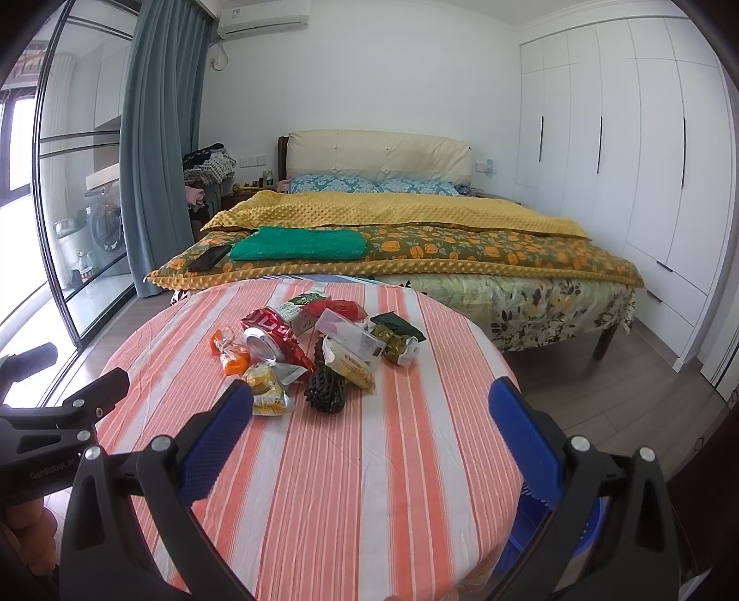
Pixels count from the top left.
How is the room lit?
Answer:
The room is brightly lit, with strong daylight coming in from the left.
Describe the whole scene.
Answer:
A bedroom has a large bed with patterned bedding, white wardrobes on the right and a blue-grey curtain on the left. In front of the bed, a round table with a striped cover holds a small pile of wrappers and other rubbish. Dark gripper parts with blue pads show at the bottom of the view.
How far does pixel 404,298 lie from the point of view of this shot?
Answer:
58.1 cm
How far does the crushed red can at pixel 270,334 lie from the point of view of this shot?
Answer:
32.6 cm
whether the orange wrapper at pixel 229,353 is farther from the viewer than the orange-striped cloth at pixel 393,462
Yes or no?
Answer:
Yes
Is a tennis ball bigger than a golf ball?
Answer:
Yes, a tennis ball is bigger than a golf ball.
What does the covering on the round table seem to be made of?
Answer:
It seems to be made of fabric.
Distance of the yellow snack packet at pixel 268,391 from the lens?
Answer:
29.3 cm
